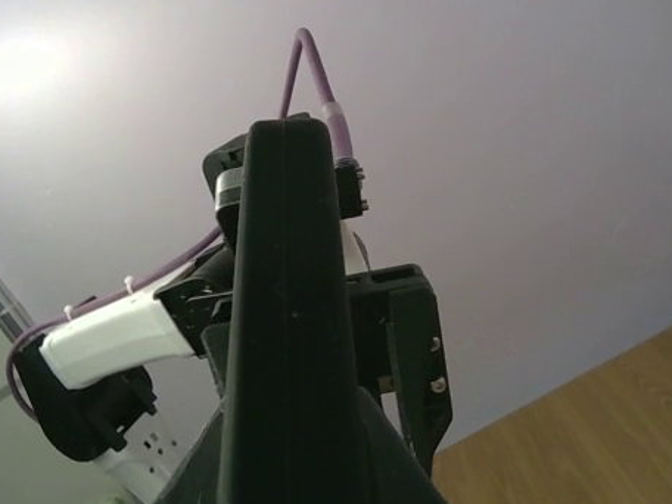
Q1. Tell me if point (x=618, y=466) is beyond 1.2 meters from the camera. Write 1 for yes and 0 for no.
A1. 0

